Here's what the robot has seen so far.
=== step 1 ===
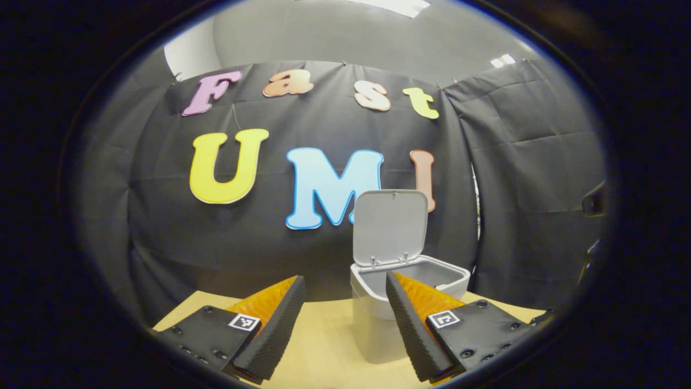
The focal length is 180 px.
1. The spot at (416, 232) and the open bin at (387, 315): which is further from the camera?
The spot at (416, 232), it's more distant.
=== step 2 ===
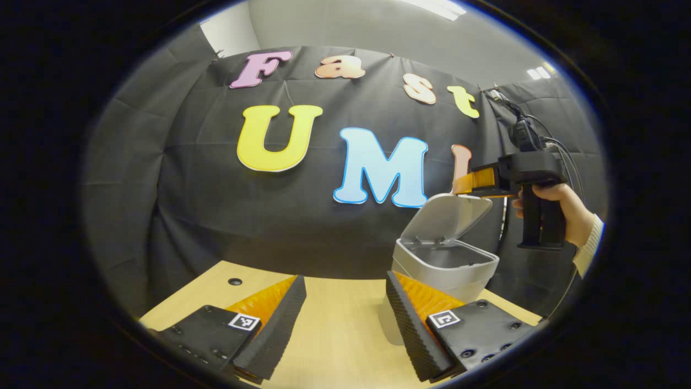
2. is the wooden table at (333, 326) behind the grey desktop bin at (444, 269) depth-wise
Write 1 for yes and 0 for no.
1
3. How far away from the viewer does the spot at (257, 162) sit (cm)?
Its depth is about 63 cm.
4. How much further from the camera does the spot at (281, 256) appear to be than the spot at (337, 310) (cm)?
Roughly 20 cm.
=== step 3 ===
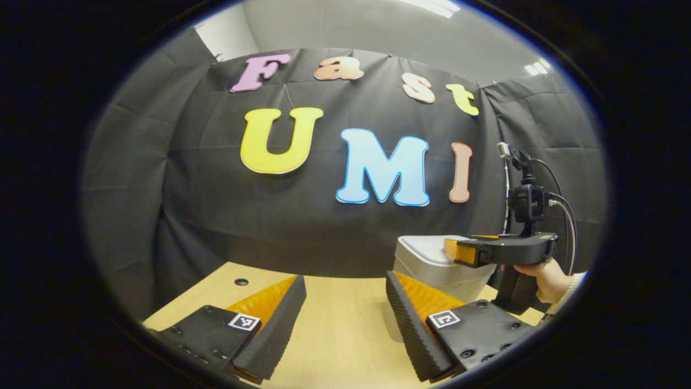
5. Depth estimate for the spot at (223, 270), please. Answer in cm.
Close to 56 cm.
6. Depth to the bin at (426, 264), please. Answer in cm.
About 26 cm from the camera.
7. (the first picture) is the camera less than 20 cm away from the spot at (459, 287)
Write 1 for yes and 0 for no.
0
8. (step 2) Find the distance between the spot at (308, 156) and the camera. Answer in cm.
About 66 cm.
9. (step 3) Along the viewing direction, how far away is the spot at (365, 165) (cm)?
I'd say 69 cm.
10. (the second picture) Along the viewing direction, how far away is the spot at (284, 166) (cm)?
That's 65 cm.
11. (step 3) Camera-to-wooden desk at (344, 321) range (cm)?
39 cm or so.
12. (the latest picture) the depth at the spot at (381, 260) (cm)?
Depth: 70 cm.
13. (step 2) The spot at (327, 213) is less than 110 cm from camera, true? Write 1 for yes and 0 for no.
1
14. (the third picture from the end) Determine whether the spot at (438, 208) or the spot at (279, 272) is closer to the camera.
The spot at (279, 272) is closer.
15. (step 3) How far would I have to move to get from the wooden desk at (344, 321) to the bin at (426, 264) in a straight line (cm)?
They're about 34 cm apart.
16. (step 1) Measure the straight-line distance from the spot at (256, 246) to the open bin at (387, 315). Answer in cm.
Straight line: 53 cm.
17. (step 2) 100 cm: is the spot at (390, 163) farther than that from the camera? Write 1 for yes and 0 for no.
0
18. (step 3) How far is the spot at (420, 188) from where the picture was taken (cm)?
The spot at (420, 188) sits about 71 cm away.
